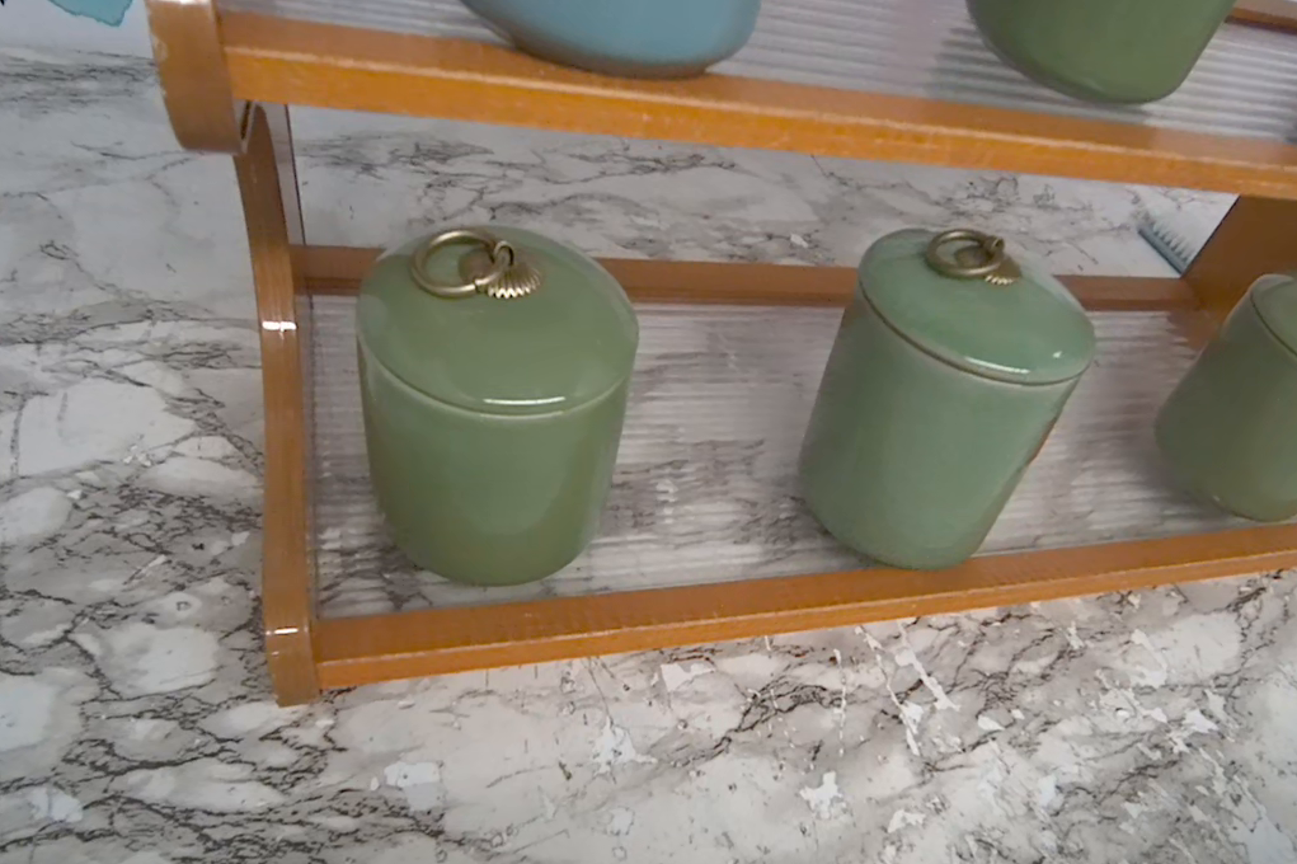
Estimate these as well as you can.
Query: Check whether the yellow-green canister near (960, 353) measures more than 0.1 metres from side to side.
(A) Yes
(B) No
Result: B
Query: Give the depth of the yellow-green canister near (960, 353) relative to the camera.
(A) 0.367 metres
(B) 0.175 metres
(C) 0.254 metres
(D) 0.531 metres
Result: C
